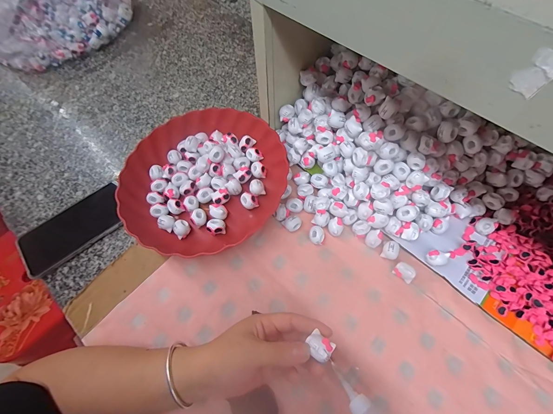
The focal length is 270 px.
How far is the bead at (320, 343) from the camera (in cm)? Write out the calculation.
Edges: (307, 337), (330, 357)
Actual size ≈ 2.9 cm
Size in the image = √((330 − 307)² + (357 − 337)²) = 30 px
Distance = focal length × actual size ÷ size in the image = 270 × 2.9 ÷ 30 = 26.1 cm
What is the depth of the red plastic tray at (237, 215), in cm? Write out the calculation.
Edges: (117, 183), (286, 183)
Actual size ≈ 25.8 cm
Size in the image = 286 − 117 = 169 px
Distance = focal length × actual size ÷ size in the image = 270 × 25.8 ÷ 169 = 41.2 cm
